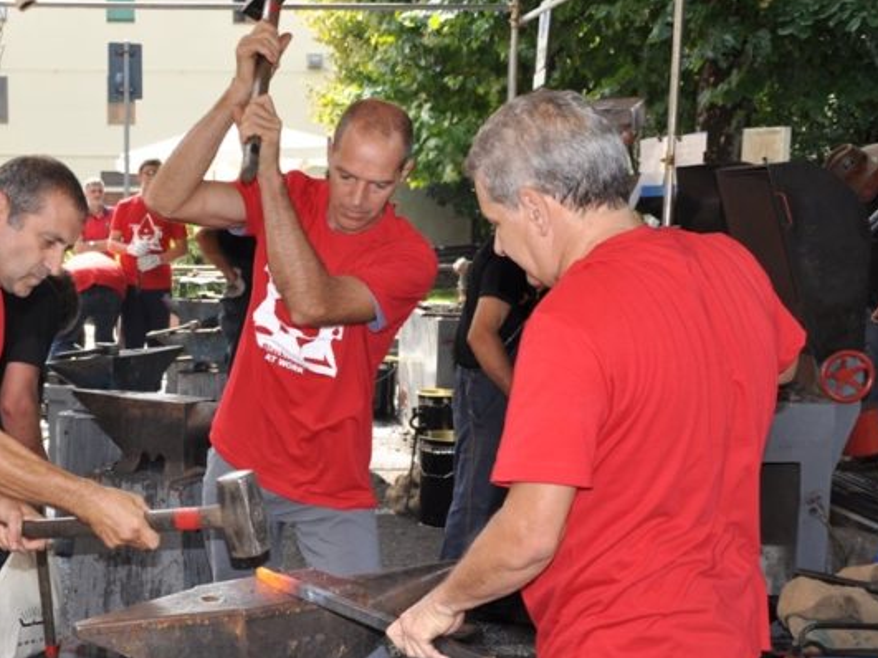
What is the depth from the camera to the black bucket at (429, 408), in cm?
652.3
